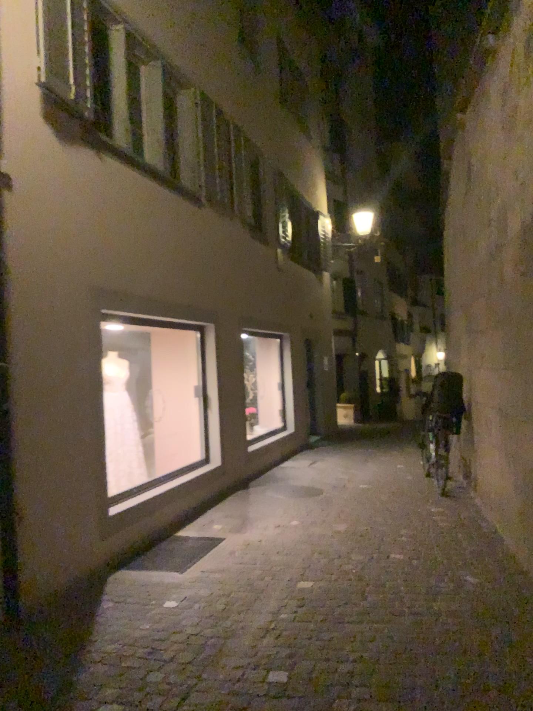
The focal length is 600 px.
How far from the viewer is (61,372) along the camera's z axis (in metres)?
4.40

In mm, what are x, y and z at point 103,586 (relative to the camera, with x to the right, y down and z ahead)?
(-1144, 1676, 4191)

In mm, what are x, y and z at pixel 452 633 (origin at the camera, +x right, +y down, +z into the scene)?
(998, 1522, 3176)

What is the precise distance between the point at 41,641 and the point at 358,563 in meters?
2.18

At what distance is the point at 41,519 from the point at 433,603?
260 centimetres

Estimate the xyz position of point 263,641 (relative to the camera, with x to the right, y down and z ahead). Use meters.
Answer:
(-0.01, 1.62, 3.28)

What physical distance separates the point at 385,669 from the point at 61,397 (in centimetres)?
284

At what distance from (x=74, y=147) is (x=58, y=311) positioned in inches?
52.7

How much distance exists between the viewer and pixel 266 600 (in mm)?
3834

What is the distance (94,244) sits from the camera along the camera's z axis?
190 inches

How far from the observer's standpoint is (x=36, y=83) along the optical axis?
13.7 feet

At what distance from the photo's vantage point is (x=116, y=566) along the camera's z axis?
4.62m

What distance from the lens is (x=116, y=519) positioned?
16.2 feet

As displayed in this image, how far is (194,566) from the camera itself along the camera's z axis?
4512mm

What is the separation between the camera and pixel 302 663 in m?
3.01

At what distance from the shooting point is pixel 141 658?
10.4 feet
